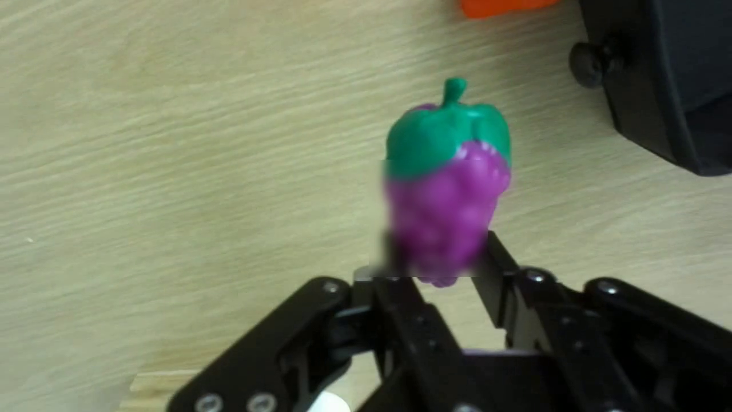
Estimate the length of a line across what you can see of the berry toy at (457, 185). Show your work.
Physical size ≈ 4.0 cm
Edges: (386, 155), (497, 203)
Size in pixels = √((497 - 386)² + (203 - 155)²) = 121 px
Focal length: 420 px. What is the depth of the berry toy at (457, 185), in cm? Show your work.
Depth = focal length × physical size / size in pixels = 420 × 4.0 / 121 = 13.9 cm
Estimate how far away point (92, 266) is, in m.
0.309
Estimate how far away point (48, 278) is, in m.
0.315
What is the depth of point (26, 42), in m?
0.231
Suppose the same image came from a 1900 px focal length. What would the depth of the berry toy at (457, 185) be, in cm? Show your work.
Depth = focal length × physical size / size in pixels = 1900 × 4.0 / 121 = 62.8 cm
